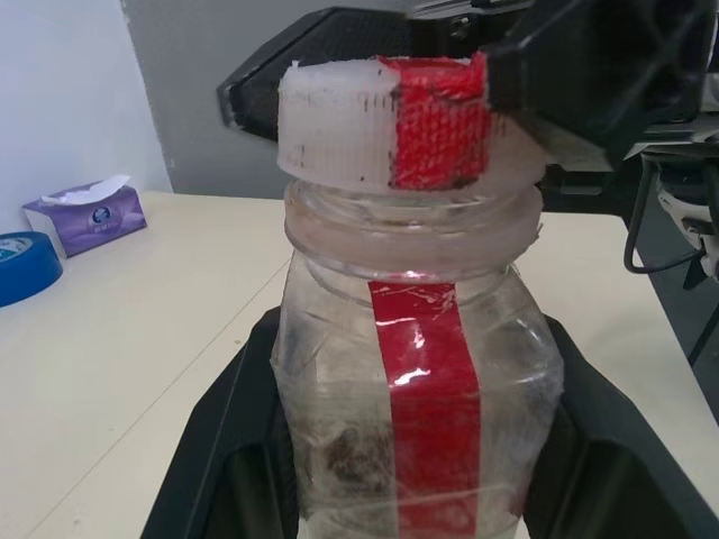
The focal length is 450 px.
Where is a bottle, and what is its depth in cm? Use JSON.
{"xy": [418, 191], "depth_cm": 5.8}
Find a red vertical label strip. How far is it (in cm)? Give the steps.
Location: (433, 384)
Edge pixels: (392, 414), (480, 403)
Apparent size = sqrt((480 - 392)**2 + (414 - 403)**2) = 89 px
Physical size ~ 1.1 cm
Depth = focal length * physical size / apparent size = 450 * 1.1 / 89 = 5.6 cm
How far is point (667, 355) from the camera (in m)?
0.331
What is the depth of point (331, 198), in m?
0.060
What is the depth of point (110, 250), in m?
0.583
